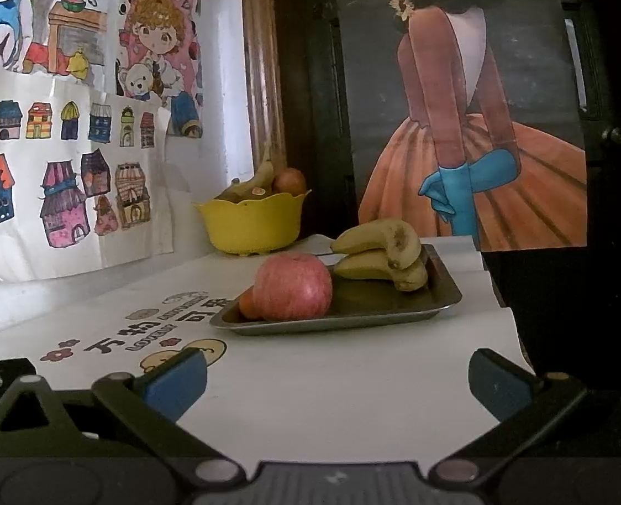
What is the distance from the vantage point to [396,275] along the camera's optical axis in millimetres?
385

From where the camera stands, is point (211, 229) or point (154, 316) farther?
point (211, 229)

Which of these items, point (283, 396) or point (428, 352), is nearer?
point (283, 396)

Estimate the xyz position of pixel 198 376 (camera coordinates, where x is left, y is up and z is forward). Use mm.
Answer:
(35, -38, 120)

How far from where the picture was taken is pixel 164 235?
2.217ft

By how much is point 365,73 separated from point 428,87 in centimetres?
16.5

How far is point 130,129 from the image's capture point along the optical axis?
598mm

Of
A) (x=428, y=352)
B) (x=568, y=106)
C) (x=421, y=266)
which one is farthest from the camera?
(x=568, y=106)

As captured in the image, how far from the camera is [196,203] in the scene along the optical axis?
2.557ft

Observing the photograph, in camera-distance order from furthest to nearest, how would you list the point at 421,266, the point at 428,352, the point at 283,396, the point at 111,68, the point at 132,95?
1. the point at 132,95
2. the point at 111,68
3. the point at 421,266
4. the point at 428,352
5. the point at 283,396

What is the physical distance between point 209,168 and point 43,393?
80.6 cm

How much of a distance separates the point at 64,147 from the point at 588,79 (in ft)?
3.661

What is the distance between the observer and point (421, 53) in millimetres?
921

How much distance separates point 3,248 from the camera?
0.373 metres

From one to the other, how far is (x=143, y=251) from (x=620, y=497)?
2.172ft

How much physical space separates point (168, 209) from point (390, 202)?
559 mm

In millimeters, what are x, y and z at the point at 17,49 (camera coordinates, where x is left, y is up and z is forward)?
(374, 253, 373)

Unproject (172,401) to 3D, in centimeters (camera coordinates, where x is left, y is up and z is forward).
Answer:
(3.8, -4.0, 10.2)

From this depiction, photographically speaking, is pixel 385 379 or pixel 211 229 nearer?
pixel 385 379

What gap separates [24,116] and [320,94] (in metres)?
0.773

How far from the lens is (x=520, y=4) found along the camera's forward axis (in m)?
0.812

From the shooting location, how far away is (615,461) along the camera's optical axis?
46 millimetres

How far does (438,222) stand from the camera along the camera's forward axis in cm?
98.7
